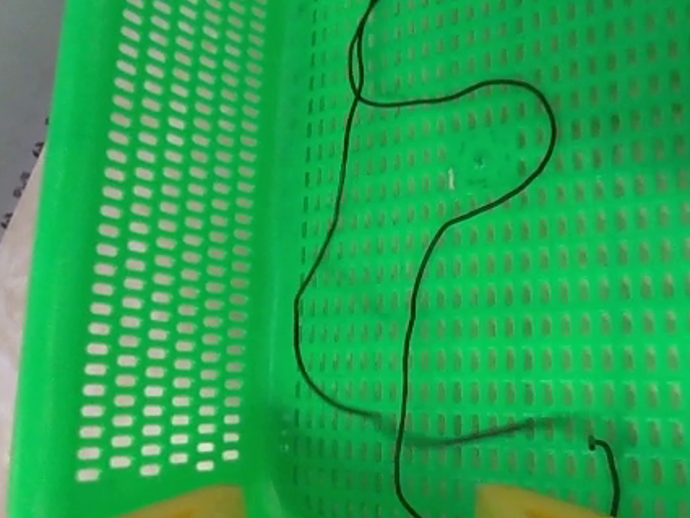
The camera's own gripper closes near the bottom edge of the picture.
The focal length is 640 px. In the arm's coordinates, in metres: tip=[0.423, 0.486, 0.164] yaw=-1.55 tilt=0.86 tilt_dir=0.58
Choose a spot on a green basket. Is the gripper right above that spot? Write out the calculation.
Green basket: at (669, 299)
Where the gripper would land: (582, 469)
Gap right in the image: about 0.033 m
Gap up in the image: about 0.054 m
Image right, in the arm's axes = (cos(yaw), sin(yaw)) = (cos(-1.55), sin(-1.55)) = (0.021, -1.000)
Image up, in the arm's axes = (-sin(yaw), cos(yaw)) = (1.000, 0.021)
Move = gap right * image right + gap up * image up = 0.033 * (0.021, -1.000) + 0.054 * (1.000, 0.021) = (0.055, -0.032) m
Goal = tip + move = (0.423, 0.486) + (0.055, -0.032) = (0.478, 0.454) m
Length of the move = sqrt(0.055^2 + (-0.032)^2) = 0.064 m
Lined up (within 0.02 m)? 0.064 >= 0.02, so no
